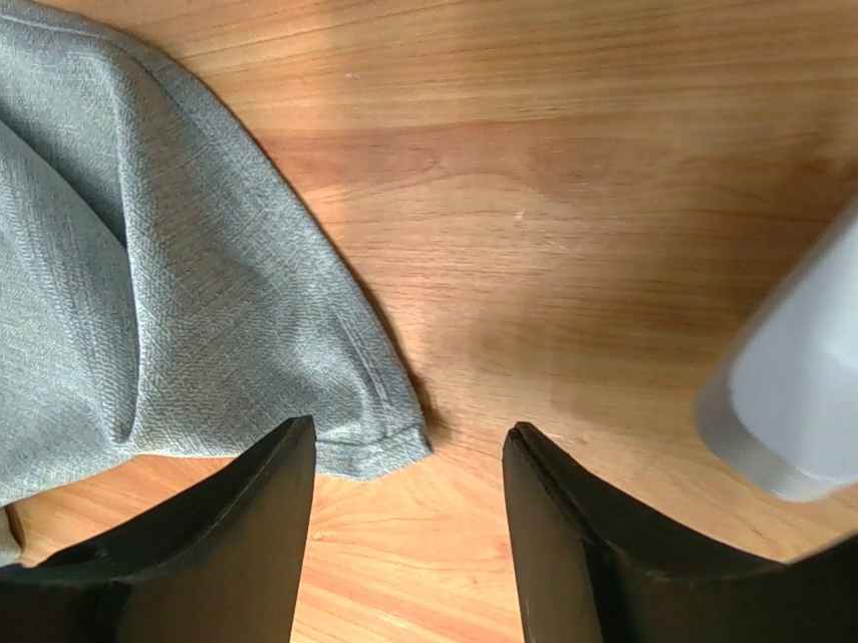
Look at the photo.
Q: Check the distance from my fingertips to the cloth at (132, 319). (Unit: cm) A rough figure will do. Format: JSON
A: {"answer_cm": 10}
